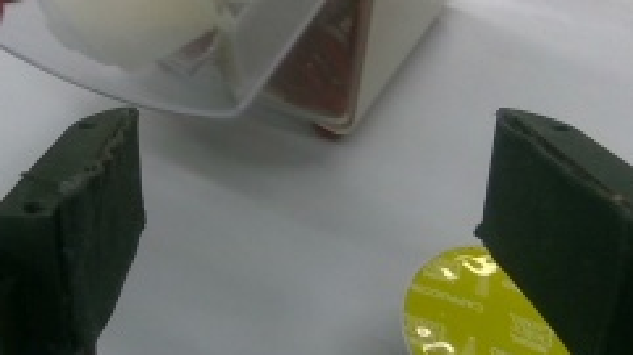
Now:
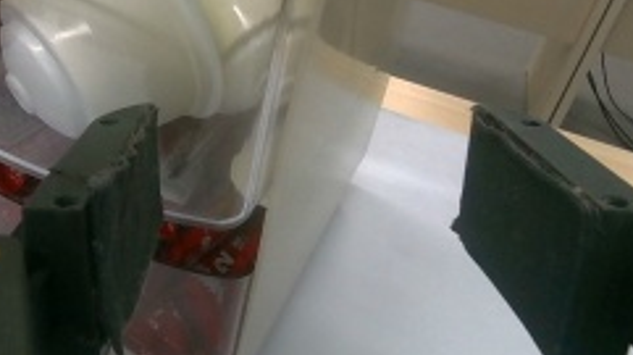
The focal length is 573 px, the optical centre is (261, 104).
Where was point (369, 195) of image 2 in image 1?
[468, 16]
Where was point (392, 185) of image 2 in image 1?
[492, 10]
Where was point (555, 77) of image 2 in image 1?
out of view
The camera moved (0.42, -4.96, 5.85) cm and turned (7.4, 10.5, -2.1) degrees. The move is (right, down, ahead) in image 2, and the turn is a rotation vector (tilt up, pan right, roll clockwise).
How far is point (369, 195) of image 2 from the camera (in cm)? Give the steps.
Same point in image 1: (468, 16)
Lens distortion: small
Corrected for the turn = (468, 16) rotated by (-7.4, -10.5, 2.1) degrees = (355, 99)
Shift in y = 99 - 195 = -96 px
Pixels from centre = 99 - 104 = -5 px
Depth = (focal length * move down - pixels from centre * move ahead) / shift = (573 * (-4.96) - (-5) * 5.85) / (-96) = (-2842.08 - (-29.25)) / (-96) = -2812.83 / (-96) = 29.3 cm
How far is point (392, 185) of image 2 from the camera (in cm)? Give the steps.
Same point in image 1: (492, 10)
Lens distortion: small
Corrected for the turn = (492, 10) rotated by (-7.4, -10.5, 2.1) degrees = (377, 94)
Shift in y = 94 - 185 = -91 px
Pixels from centre = 94 - 104 = -10 px
Depth = (focal length * move down - pixels from centre * move ahead) / shift = (573 * (-4.96) - (-10) * 5.85) / (-91) = (-2842.08 - (-58.5)) / (-91) = -2783.58 / (-91) = 30.6 cm
